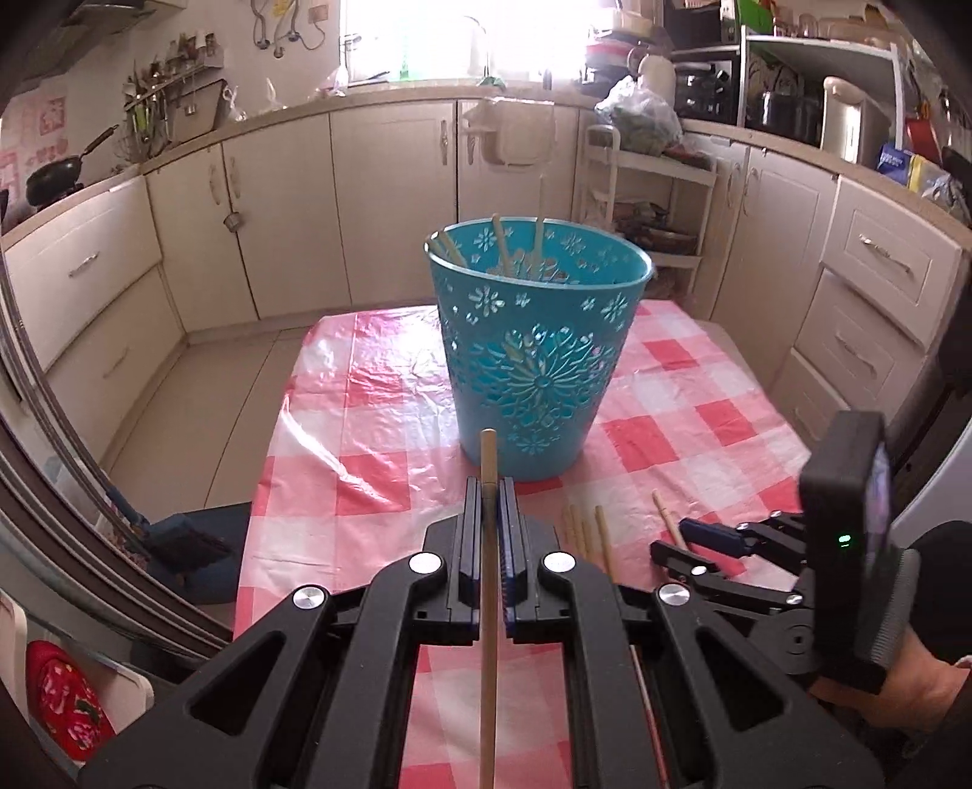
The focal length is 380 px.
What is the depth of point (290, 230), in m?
0.98
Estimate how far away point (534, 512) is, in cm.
24.6
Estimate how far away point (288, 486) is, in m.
0.25
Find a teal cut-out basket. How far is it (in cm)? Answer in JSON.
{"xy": [534, 340], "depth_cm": 17.9}
